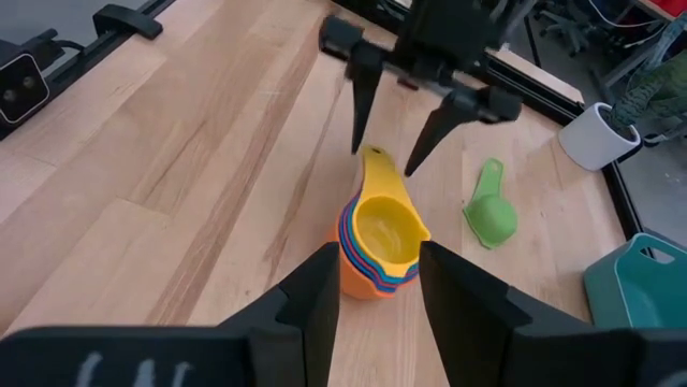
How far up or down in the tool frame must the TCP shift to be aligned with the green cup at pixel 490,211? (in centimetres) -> Down: 9.9 centimetres.
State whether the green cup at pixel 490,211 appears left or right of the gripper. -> Right.
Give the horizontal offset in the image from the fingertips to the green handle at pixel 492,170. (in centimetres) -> Right: 18.9 centimetres.
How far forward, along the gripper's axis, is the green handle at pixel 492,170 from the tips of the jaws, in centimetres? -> 35.6 centimetres.
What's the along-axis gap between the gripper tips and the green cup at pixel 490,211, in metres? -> 0.266 metres.
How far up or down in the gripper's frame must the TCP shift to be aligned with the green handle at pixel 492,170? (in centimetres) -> Down: 7.8 centimetres.
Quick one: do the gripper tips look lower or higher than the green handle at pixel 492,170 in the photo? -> Lower.
